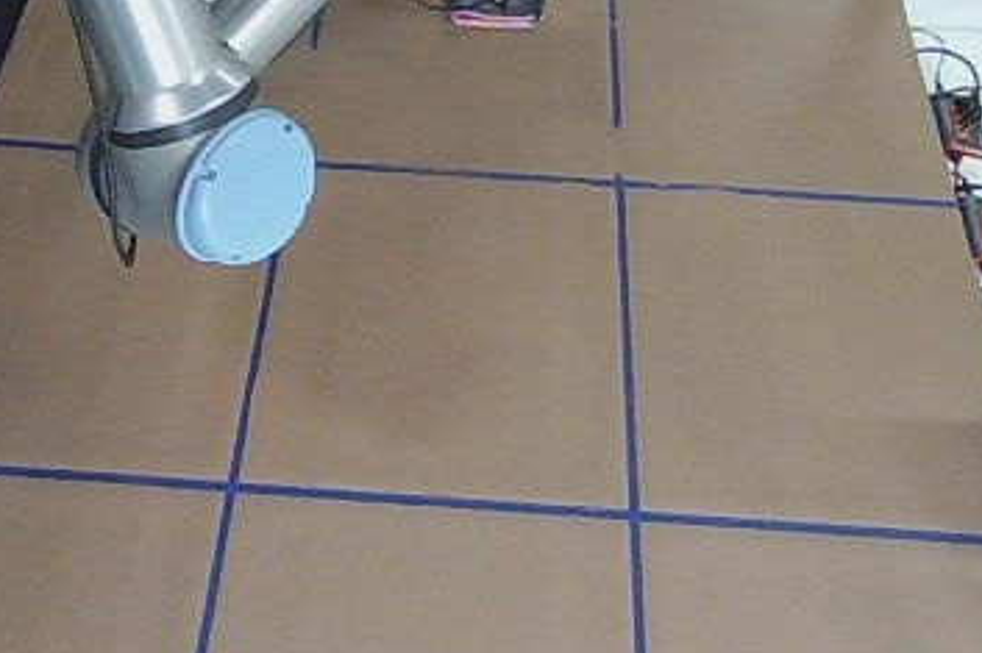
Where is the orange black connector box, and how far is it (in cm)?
(958, 115), 137.8 cm
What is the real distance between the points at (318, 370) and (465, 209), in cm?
26.3
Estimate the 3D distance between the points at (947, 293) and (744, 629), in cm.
45.8
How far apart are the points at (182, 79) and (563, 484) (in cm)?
56.7
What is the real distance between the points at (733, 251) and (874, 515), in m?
0.32
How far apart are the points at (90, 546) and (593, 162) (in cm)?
70.0
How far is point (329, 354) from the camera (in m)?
1.11
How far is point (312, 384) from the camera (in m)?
1.09
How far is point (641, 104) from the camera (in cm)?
130.8
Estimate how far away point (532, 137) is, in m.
1.27
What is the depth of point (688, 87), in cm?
132.4
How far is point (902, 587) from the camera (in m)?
0.96
